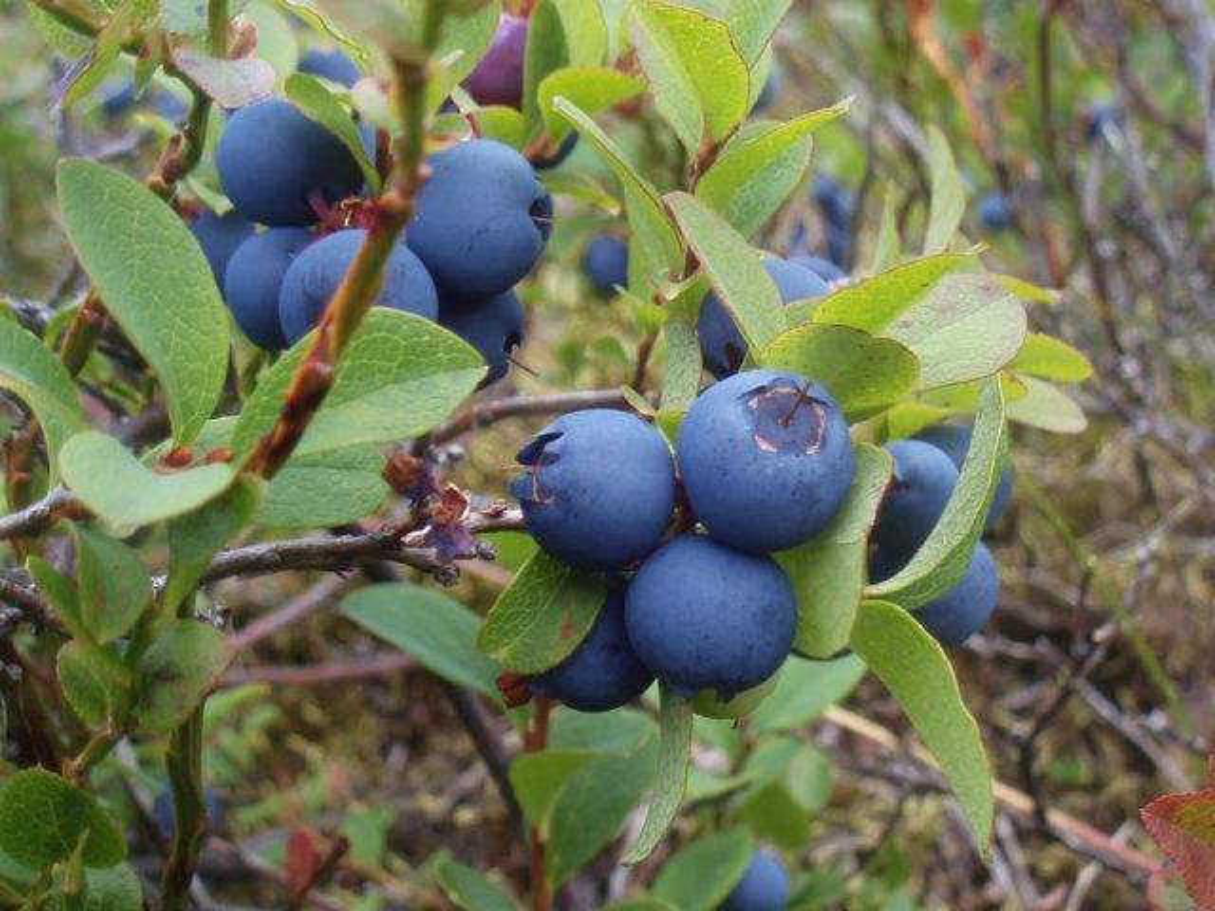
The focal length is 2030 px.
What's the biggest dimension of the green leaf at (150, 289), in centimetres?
1.4

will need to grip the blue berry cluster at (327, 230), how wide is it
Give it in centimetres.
1.9

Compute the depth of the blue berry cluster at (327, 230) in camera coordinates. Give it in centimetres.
11.5

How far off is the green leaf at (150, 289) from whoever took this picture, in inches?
4.0

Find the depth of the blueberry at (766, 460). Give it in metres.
0.098

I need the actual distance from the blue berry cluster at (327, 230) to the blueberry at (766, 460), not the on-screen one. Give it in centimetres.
3.2

